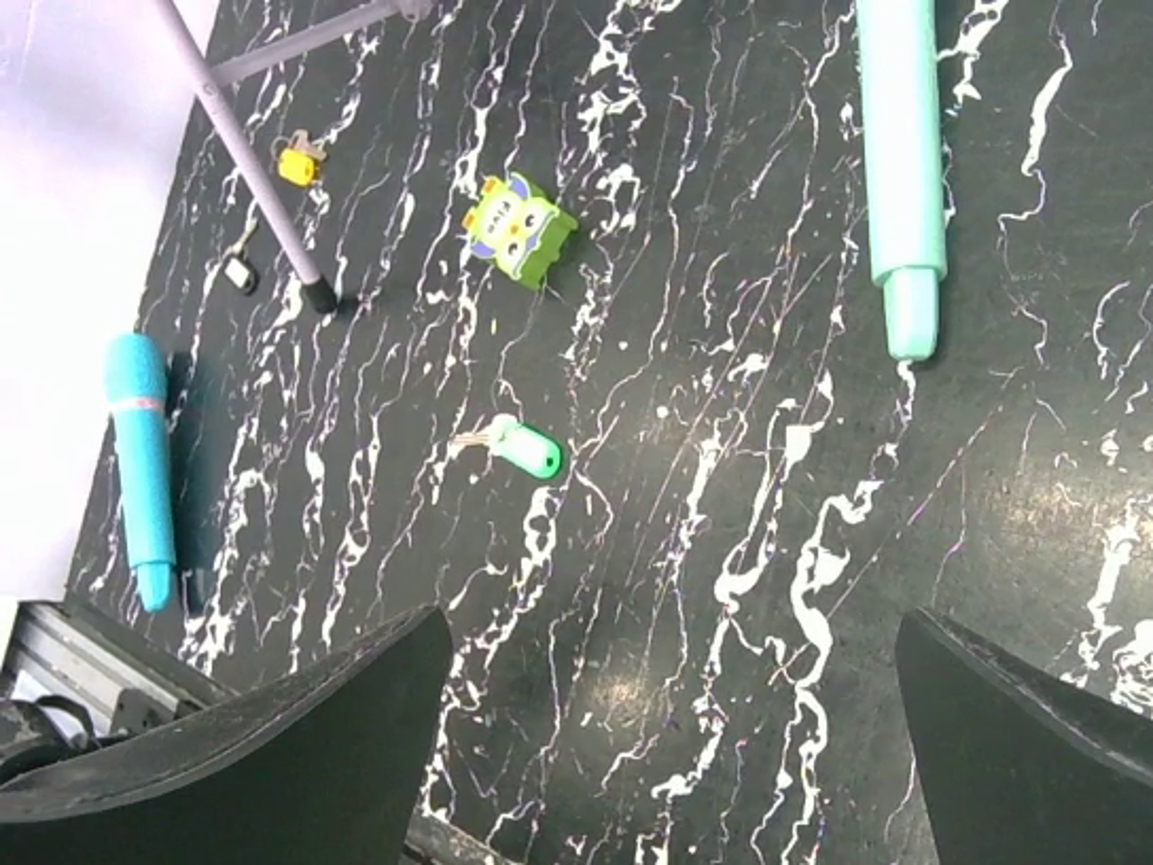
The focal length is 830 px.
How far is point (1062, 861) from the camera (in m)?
0.087
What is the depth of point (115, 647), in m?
0.700
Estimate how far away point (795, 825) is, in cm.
37.2
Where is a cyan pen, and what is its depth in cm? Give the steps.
Pixel: (138, 456)
Opposite edges: (133, 333), (147, 609)
Apparent size = √((147 - 133)² + (609 - 333)²) = 276 px
Actual size ≈ 23.3 cm
Depth = focal length × actual size / apparent size = 830 × 23.3 / 276 = 70.1 cm
